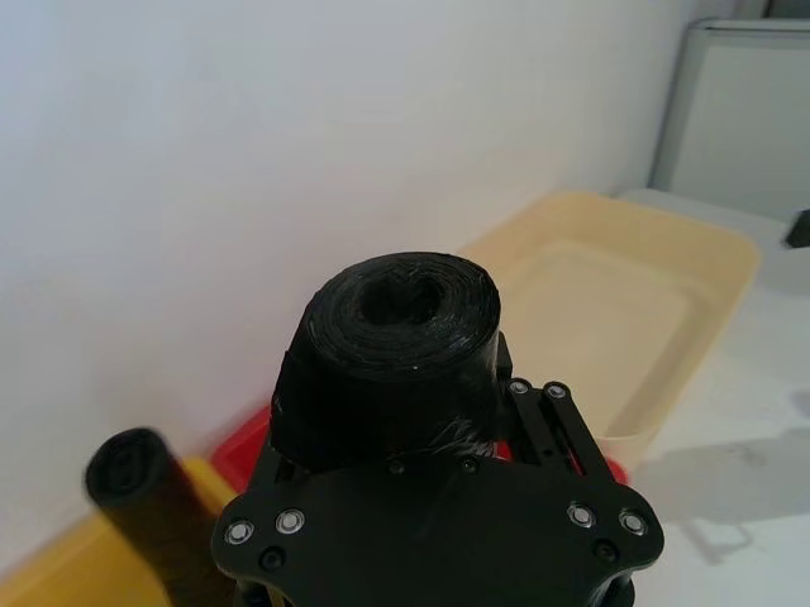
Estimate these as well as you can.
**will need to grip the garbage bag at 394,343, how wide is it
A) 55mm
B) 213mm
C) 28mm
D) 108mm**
A

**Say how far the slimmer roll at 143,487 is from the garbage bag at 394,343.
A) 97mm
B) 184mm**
B

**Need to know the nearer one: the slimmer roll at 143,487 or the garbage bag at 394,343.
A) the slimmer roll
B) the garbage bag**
B

